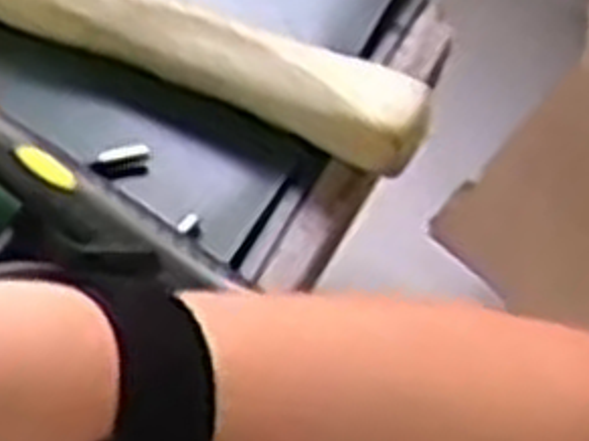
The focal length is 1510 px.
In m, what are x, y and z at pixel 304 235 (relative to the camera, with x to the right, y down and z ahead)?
(0.004, 0.006, 0.582)

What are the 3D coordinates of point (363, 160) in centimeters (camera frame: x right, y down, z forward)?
(2.7, -2.3, 58.9)

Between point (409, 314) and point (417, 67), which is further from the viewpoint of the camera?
point (417, 67)

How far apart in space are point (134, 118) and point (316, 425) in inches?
12.82

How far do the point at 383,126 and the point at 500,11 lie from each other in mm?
376

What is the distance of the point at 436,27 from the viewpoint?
65.9 centimetres

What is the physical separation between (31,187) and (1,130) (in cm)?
2.6

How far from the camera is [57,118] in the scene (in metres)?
0.639

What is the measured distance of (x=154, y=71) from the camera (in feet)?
2.005

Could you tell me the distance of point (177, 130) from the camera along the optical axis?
0.622 meters

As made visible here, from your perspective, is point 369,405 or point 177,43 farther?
point 177,43

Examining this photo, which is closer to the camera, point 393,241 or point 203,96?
point 203,96

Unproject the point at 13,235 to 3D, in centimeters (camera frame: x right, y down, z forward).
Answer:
(-10.2, 0.5, 55.3)

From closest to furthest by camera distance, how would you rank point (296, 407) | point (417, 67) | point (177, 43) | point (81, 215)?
point (296, 407), point (81, 215), point (177, 43), point (417, 67)

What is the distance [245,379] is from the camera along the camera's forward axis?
318 mm

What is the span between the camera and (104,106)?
62.7cm

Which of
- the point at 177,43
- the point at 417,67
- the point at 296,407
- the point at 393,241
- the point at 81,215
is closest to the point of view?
the point at 296,407

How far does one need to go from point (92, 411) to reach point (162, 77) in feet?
1.123

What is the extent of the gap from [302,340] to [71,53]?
0.326 meters

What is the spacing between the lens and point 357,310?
12.87 inches

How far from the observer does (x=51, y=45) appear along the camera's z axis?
622 millimetres

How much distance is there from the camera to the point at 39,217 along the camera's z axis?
546mm
